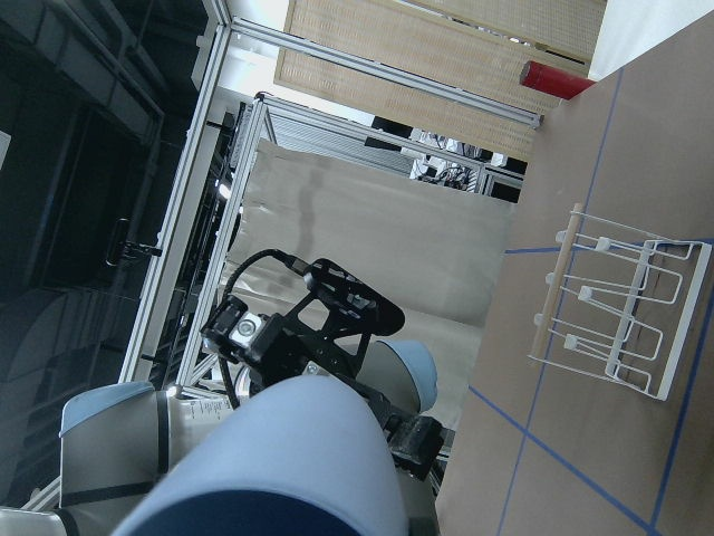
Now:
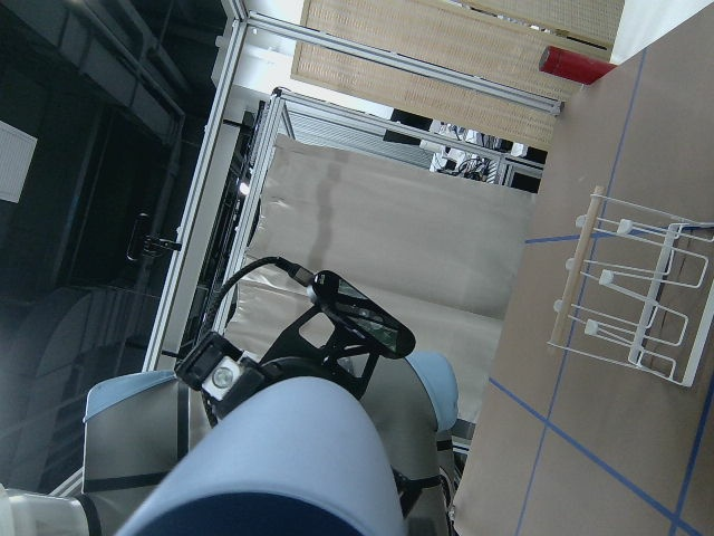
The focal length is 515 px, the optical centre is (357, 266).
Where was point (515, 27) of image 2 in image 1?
[496, 39]
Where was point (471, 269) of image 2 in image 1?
[451, 277]
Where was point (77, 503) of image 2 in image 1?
[56, 517]
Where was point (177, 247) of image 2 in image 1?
[158, 252]
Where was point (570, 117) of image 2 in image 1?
[550, 131]
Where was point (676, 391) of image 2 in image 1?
[651, 404]
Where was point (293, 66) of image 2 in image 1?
[277, 71]
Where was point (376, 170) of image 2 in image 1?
[358, 177]
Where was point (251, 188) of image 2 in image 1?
[232, 191]
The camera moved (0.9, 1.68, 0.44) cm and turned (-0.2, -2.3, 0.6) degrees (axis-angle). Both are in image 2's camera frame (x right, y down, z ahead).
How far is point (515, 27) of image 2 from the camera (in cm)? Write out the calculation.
Match in image 1: (496, 39)
Lens distortion: small
With the camera's turn undone = (496, 39) rotated by (0.2, 2.3, -0.6) degrees = (516, 33)
Parallax in y = 33 − 27 = 6 px, too small to triangulate
Depth ≈ 179.9 cm
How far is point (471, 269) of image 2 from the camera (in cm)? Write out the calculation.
Match in image 1: (451, 277)
Lens distortion: small
With the camera's turn undone = (451, 277) rotated by (0.2, 2.3, -0.6) degrees = (473, 274)
Parallax in y = 274 − 269 = 5 px, too small to triangulate
Depth ≈ 202.3 cm
